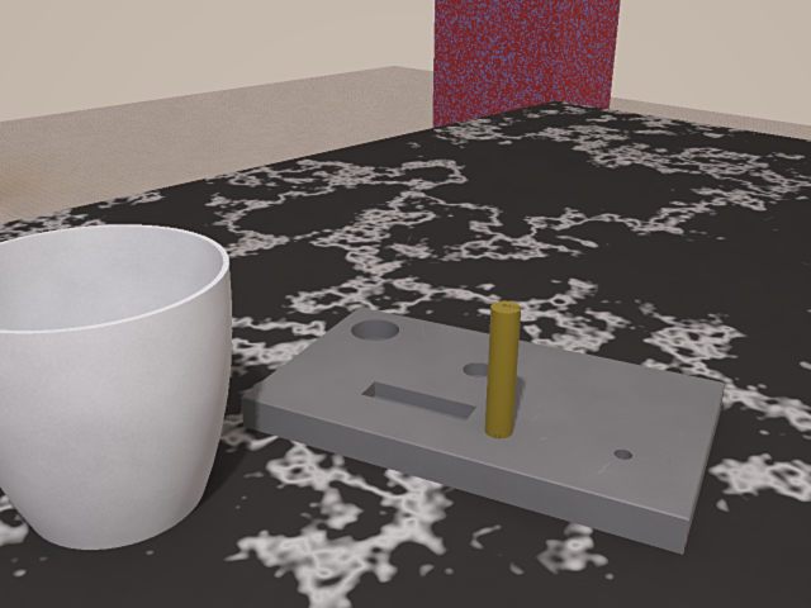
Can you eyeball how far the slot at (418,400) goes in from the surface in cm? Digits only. 0.6
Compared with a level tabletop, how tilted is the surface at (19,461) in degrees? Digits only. 80
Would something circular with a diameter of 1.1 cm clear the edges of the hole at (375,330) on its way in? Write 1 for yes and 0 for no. 1
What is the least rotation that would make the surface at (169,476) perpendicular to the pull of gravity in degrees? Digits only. 76
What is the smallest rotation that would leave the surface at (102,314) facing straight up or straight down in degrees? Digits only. 83
